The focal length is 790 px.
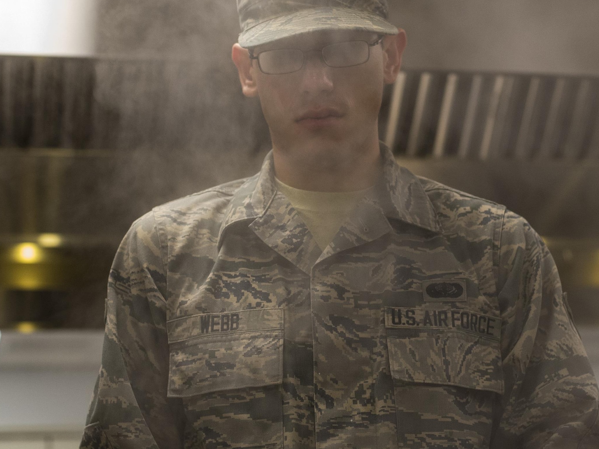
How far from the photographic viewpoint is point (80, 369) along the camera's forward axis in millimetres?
5342

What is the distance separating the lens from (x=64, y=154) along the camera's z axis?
2.08 m

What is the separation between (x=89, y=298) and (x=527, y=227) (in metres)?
1.87

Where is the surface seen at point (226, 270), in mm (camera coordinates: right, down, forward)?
(-91, 57, 983)

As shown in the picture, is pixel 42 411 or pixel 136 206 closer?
pixel 136 206

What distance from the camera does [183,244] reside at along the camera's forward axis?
101cm

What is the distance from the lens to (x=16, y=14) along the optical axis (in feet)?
4.67

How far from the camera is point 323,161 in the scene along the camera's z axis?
3.33 ft

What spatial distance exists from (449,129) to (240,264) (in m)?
1.25

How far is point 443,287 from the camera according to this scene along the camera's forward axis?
0.98 meters

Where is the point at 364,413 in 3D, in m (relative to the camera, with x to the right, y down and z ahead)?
(0.07, 0.21, 0.91)

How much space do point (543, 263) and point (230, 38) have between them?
73 centimetres

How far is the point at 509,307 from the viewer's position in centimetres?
97

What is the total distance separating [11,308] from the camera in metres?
2.56

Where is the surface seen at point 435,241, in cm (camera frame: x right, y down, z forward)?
(17, 2, 101)

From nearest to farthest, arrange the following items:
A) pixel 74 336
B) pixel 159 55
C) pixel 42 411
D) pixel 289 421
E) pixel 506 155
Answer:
pixel 289 421
pixel 159 55
pixel 506 155
pixel 74 336
pixel 42 411

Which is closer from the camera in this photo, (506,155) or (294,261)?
(294,261)

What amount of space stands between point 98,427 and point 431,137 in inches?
56.8

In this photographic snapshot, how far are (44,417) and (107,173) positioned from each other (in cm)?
380

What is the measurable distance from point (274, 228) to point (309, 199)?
0.07 metres

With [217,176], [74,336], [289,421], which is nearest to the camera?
[289,421]

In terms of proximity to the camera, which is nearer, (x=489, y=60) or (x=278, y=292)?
(x=278, y=292)

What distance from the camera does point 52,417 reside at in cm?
541
